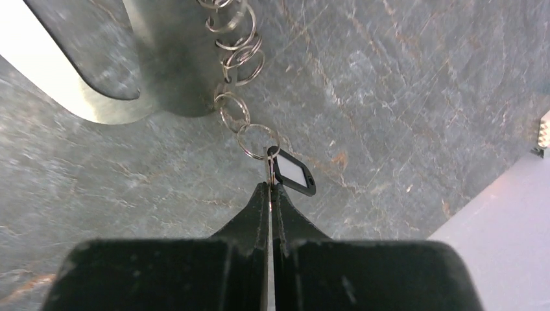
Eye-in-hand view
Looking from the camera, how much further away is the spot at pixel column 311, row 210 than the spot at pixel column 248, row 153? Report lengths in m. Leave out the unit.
0.060
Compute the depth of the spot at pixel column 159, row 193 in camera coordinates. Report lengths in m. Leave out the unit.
0.165
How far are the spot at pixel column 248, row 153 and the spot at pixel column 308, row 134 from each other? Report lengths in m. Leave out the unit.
0.045
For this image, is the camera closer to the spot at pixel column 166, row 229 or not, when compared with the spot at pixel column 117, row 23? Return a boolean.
False
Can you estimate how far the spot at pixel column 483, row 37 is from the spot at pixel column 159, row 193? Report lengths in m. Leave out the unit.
0.281
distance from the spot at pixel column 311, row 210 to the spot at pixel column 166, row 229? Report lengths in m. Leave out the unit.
0.118
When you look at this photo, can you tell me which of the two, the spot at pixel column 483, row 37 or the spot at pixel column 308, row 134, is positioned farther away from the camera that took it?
spot at pixel column 483, row 37
